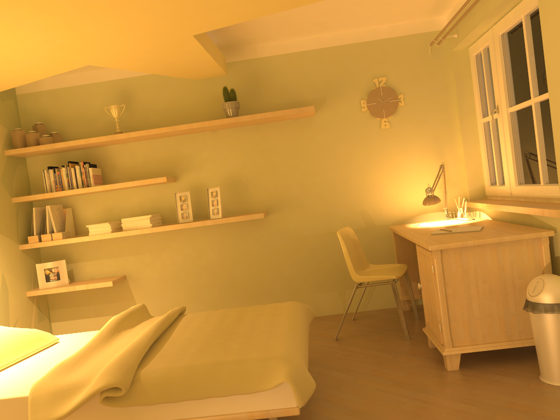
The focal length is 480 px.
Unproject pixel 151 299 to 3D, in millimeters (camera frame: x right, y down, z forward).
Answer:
(-1147, 800, 4339)

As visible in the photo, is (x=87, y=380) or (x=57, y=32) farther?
(x=57, y=32)

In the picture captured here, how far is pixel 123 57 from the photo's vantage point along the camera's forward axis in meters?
3.23

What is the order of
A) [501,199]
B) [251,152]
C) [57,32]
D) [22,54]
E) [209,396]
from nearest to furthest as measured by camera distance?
[209,396] < [57,32] < [22,54] < [501,199] < [251,152]

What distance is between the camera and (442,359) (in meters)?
2.92

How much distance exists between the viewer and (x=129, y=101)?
427 centimetres

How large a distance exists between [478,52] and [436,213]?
134cm

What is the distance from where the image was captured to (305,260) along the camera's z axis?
4.24 m

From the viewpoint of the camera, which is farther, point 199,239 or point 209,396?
point 199,239

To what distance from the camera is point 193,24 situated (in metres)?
2.81

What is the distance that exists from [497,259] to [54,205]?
3492 mm

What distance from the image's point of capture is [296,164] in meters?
4.21

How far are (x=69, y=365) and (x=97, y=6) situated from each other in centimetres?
175

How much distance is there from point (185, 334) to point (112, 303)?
1.99 metres

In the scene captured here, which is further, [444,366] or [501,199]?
[501,199]

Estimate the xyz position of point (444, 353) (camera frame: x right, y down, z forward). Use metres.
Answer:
(0.92, 0.80, 2.72)

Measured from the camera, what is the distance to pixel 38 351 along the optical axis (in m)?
2.85

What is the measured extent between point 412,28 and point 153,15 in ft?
7.84

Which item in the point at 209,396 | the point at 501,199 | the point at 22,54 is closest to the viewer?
the point at 209,396

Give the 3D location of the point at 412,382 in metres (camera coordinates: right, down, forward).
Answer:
(0.72, 0.94, 2.65)

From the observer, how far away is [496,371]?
2.65 meters

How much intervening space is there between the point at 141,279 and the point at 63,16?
8.12 feet

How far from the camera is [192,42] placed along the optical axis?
3124 millimetres
